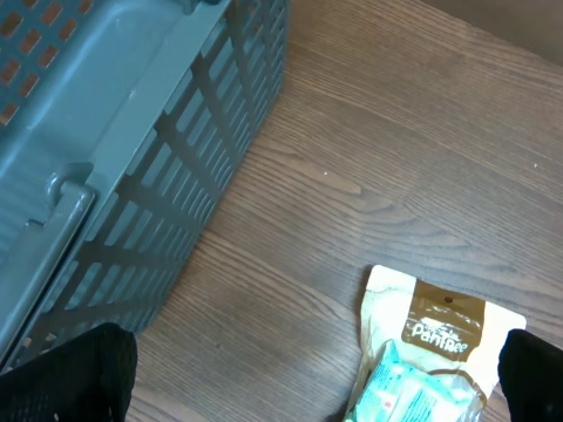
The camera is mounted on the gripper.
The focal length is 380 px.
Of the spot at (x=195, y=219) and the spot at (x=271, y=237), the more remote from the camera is the spot at (x=271, y=237).
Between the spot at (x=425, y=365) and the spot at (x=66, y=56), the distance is 499 mm.
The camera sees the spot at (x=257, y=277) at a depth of 406 mm.
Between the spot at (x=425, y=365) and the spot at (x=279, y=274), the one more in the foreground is the spot at (x=425, y=365).
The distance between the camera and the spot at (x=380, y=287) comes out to 375 mm.
